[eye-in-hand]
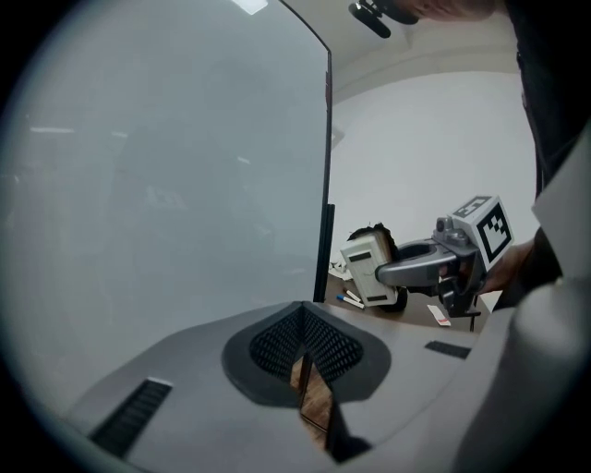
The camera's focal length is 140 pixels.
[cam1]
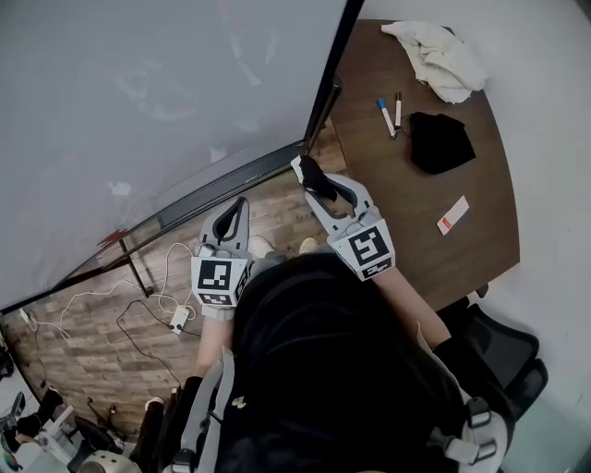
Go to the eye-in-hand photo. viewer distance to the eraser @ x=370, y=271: 6.8 in
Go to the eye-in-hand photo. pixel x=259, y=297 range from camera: 8.0 in
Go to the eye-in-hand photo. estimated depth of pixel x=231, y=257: 6.4 in
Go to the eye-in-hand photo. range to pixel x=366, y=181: 44.0 in
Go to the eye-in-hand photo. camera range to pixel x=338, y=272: 35.7 in
